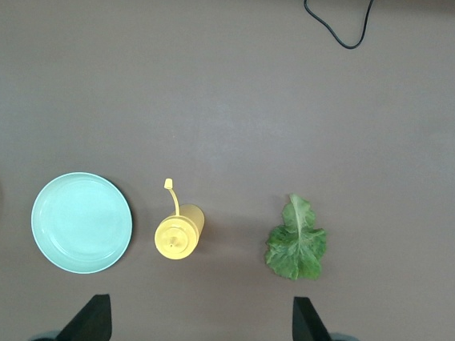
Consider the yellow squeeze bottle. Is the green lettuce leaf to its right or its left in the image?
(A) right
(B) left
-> A
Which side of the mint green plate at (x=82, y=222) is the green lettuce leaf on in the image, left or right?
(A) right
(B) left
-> A
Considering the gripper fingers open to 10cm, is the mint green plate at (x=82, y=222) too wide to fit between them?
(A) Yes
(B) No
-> A
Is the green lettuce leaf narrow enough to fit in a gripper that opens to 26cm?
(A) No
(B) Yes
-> B
